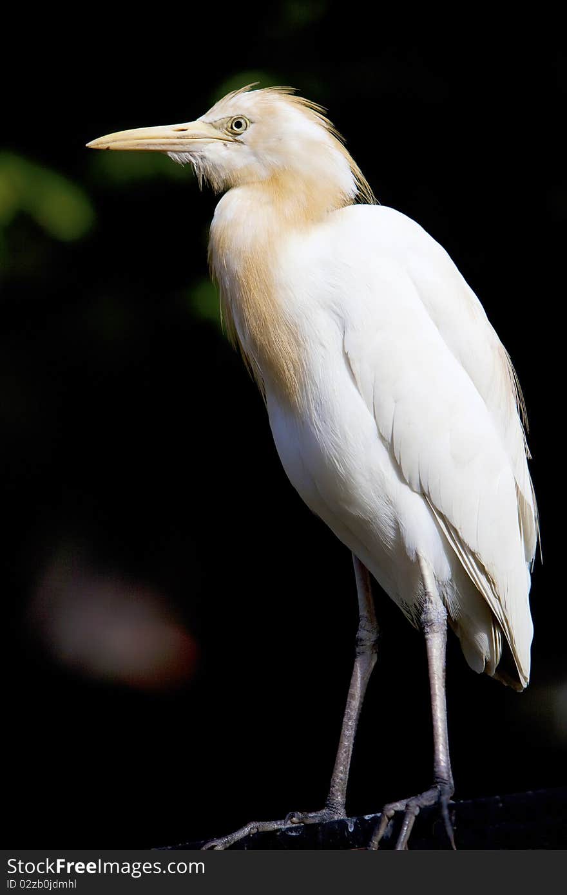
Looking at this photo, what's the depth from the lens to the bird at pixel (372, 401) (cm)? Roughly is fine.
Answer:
Estimated at 73 cm.
